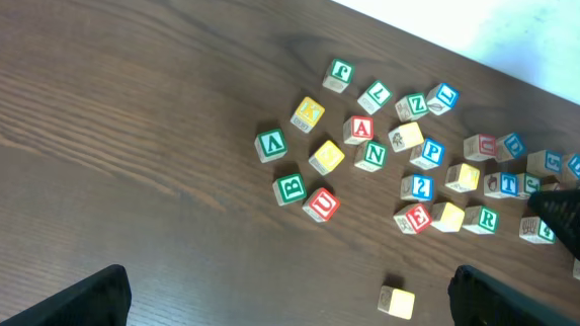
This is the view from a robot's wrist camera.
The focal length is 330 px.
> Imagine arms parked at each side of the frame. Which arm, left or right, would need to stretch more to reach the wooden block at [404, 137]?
Left
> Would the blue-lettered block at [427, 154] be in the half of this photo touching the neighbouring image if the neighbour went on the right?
Yes
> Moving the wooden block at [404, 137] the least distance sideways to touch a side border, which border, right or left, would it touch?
Right
